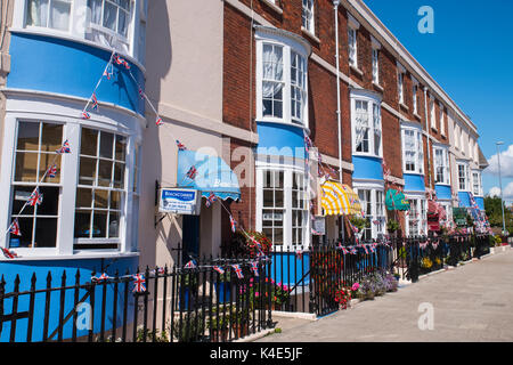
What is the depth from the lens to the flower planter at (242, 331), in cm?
695.7
